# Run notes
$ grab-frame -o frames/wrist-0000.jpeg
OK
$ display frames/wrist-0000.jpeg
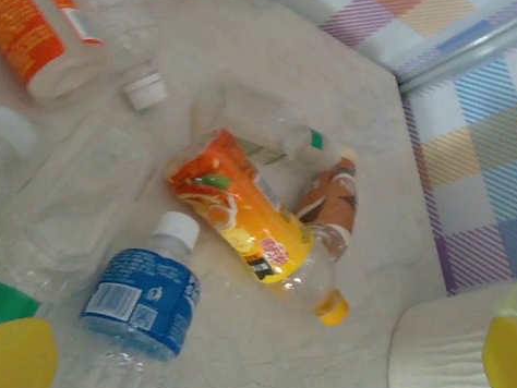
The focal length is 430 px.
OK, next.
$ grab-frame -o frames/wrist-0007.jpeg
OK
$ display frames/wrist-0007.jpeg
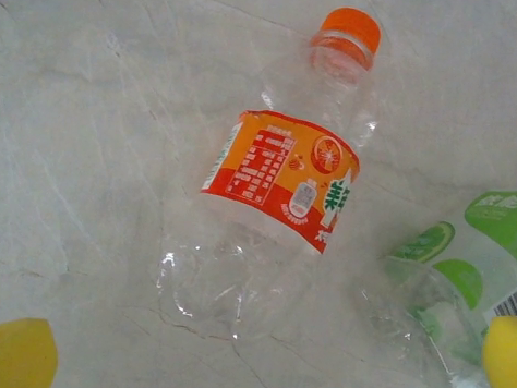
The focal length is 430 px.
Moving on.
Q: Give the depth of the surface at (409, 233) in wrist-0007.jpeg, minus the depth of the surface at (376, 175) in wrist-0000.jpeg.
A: -14.4 inches
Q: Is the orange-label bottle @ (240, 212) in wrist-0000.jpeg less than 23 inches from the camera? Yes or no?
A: yes
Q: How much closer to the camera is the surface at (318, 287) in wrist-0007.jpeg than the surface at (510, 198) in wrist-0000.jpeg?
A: 17.2 inches
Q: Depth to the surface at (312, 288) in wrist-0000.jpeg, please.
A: 14.7 inches
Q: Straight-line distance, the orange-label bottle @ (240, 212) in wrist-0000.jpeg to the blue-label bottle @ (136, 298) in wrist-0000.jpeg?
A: 4.4 inches
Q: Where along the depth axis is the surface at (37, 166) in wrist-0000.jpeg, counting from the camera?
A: 10.0 inches
